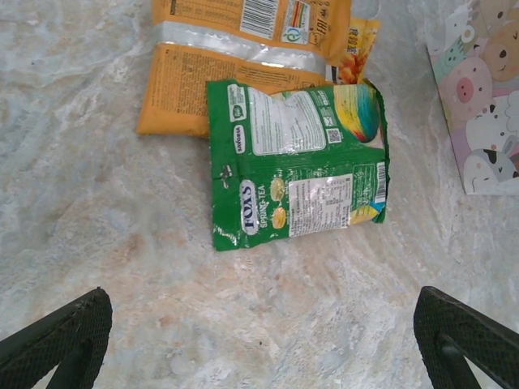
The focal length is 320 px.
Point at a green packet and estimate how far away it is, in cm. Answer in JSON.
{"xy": [296, 166], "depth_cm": 24.9}
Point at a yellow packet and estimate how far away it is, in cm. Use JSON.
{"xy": [235, 57], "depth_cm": 26.1}
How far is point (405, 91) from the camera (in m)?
0.369
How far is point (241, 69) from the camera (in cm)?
26.5
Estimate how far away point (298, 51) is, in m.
0.275
